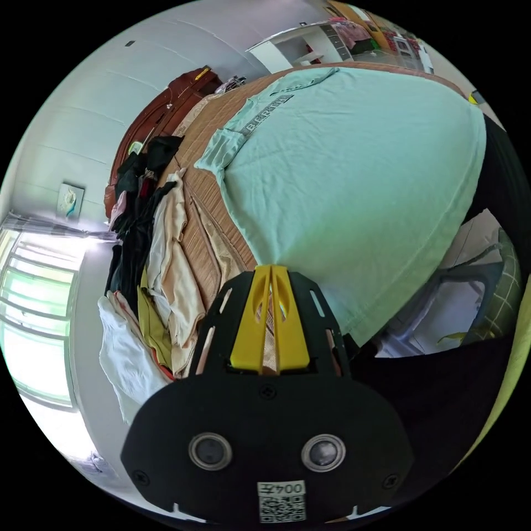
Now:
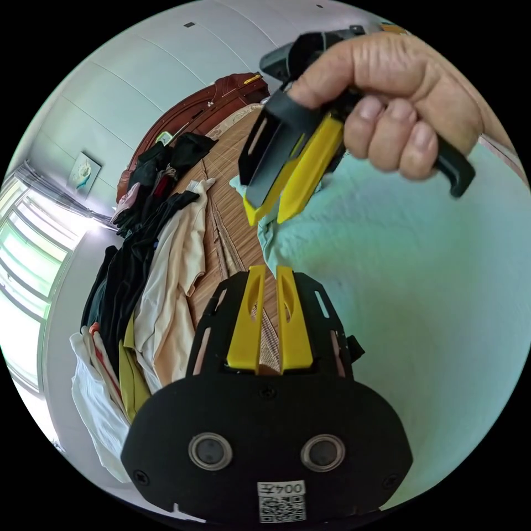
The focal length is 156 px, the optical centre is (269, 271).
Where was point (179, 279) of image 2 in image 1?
[172, 234]
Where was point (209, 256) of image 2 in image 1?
[188, 213]
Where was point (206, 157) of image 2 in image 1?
[176, 154]
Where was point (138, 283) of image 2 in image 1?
[146, 246]
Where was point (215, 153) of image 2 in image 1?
[183, 148]
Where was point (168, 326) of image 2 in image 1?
[169, 260]
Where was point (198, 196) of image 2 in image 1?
[176, 182]
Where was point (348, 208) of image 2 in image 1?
[251, 156]
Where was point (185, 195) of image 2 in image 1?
[166, 185]
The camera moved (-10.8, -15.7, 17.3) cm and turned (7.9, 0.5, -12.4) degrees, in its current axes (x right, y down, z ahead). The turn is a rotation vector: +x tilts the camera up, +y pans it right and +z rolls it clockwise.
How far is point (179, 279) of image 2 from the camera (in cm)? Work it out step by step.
Match in image 1: (172, 234)
Lens distortion: too large to triangulate
Estimated depth ≈ 35.0 cm
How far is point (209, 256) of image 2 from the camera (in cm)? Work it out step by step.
Match in image 1: (188, 213)
Lens distortion: too large to triangulate
Estimated depth ≈ 34.2 cm
